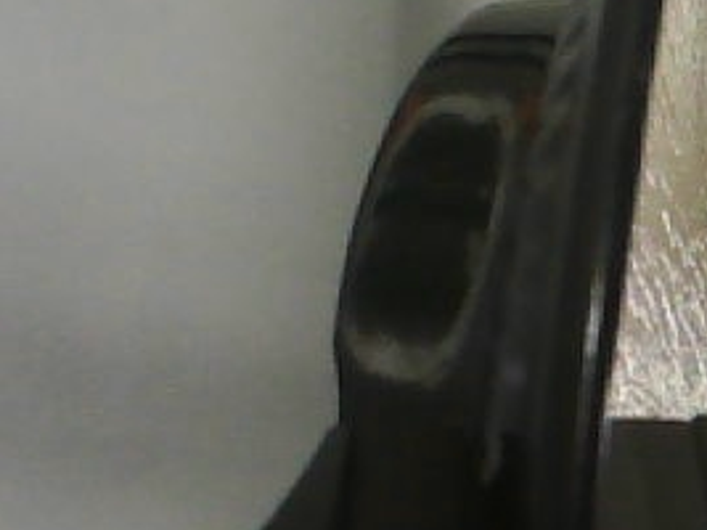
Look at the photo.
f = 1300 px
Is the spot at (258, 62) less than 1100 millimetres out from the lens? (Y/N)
N
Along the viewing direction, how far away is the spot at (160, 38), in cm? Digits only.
132
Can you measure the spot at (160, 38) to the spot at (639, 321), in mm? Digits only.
1183
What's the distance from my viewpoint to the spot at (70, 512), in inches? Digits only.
42
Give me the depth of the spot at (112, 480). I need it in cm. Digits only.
115
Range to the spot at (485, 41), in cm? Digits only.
19
